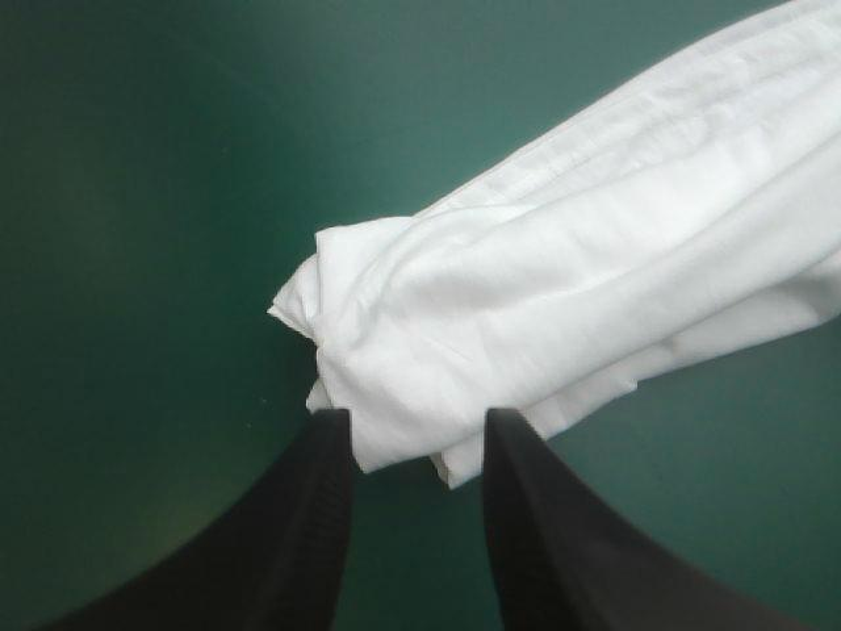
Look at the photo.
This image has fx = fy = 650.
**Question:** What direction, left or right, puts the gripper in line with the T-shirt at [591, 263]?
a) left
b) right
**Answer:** b)

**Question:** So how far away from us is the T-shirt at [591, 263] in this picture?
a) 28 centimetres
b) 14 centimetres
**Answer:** a)

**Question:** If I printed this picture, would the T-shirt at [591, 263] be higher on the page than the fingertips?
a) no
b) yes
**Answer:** b)

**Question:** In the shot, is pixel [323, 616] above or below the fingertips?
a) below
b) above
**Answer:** a)

